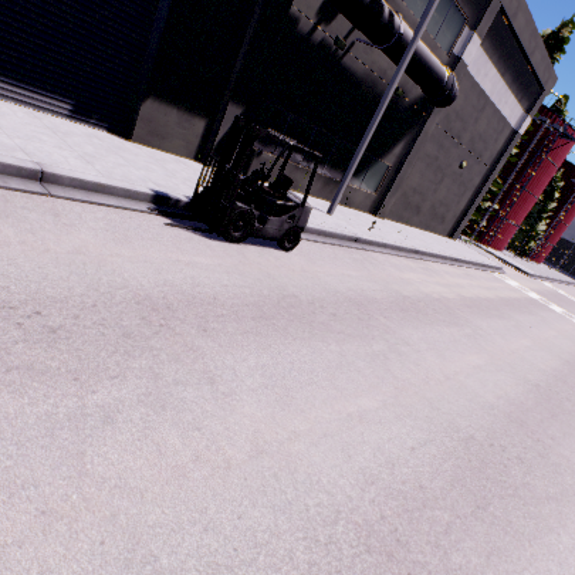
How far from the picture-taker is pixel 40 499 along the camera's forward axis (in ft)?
9.07

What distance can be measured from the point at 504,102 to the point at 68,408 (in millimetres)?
28908

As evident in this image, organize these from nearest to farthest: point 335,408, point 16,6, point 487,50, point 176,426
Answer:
point 176,426 < point 335,408 < point 16,6 < point 487,50

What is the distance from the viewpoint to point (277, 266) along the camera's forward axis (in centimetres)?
944

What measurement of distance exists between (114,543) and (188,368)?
2.19m

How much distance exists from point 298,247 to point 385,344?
4324 mm

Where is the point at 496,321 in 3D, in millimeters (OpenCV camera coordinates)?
(6725, 1175, 14538)

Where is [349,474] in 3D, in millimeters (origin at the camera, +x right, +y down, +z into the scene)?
(617, 1867, 4304)

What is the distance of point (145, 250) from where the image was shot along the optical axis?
713 centimetres

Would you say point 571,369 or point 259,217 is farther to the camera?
point 571,369

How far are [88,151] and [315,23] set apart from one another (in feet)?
28.6

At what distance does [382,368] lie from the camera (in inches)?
278

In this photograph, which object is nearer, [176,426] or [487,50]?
[176,426]

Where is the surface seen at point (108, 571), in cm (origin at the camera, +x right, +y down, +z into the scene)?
(-106, 169, 253)

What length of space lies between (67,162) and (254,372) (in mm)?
5768

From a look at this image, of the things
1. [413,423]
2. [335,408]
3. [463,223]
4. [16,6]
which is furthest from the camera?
[463,223]

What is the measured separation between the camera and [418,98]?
20.5 metres

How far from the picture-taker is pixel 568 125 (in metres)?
41.8

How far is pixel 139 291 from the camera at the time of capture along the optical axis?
5846mm

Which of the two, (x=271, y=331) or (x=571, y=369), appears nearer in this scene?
(x=271, y=331)

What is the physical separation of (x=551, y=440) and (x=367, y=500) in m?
5.07

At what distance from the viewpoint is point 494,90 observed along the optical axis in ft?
81.5

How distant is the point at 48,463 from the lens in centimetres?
302
